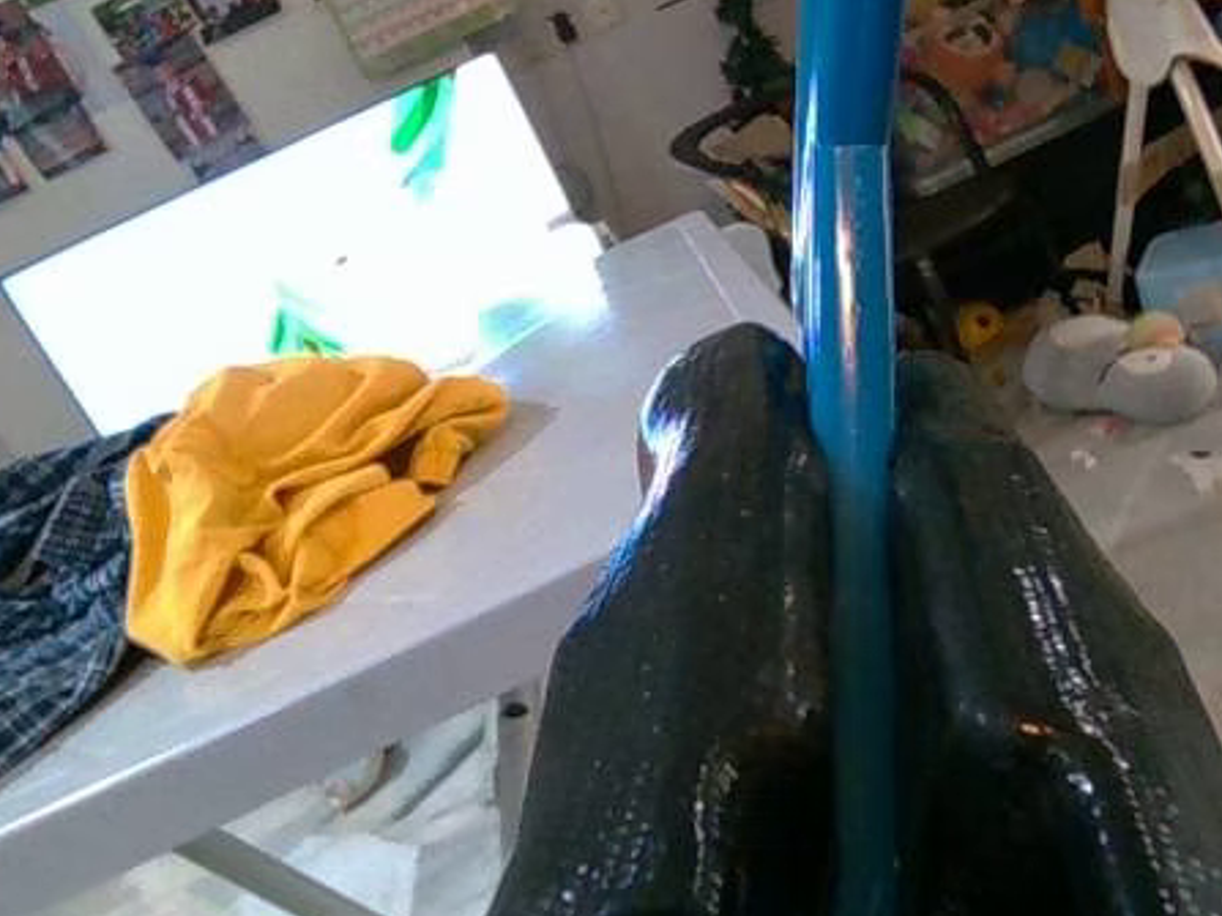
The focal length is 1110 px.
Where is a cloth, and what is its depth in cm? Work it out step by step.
Location: (299, 466)
Opposite edges: (125, 618), (412, 364)
Apparent size = sqrt((412 - 125)^2 + (618 - 364)^2) = 383 px
Physical size ≈ 20.8 cm
Distance from the camera = focal length * physical size / apparent size = 1110 * 20.8 / 383 = 60.3 cm
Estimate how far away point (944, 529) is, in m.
0.07
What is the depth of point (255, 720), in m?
0.49
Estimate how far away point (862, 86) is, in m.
0.09
